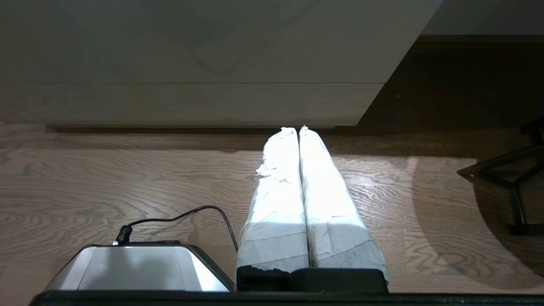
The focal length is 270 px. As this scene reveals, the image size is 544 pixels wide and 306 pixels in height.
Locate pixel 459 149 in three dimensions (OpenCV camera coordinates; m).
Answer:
(0.624, -0.018, 0.930)

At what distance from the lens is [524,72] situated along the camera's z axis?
1.000 m

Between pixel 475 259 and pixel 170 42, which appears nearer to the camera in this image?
pixel 170 42

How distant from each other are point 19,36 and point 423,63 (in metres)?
1.157

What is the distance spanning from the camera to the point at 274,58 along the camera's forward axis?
1.778ft

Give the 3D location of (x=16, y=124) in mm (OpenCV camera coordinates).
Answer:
(-958, -111, 999)

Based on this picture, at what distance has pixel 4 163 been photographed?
0.956m

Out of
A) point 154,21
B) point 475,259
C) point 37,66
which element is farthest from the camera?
point 475,259

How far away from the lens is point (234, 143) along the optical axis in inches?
37.64

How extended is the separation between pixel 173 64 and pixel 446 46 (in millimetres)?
1003

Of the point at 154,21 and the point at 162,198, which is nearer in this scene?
the point at 154,21

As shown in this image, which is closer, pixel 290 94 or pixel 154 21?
pixel 154 21

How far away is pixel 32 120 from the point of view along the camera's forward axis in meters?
0.858

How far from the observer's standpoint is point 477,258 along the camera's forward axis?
0.839 metres

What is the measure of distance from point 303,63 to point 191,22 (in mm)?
226

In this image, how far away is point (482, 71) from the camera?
1.005 metres

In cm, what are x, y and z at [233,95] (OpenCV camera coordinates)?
(-10.6, -14.8, 68.6)

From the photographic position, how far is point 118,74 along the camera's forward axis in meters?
0.605

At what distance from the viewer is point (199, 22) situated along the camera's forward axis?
1.520 feet

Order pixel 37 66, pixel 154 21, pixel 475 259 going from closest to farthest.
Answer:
pixel 154 21, pixel 37 66, pixel 475 259

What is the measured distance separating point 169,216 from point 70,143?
463 mm

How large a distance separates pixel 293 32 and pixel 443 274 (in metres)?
0.825

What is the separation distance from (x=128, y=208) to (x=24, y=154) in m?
0.454
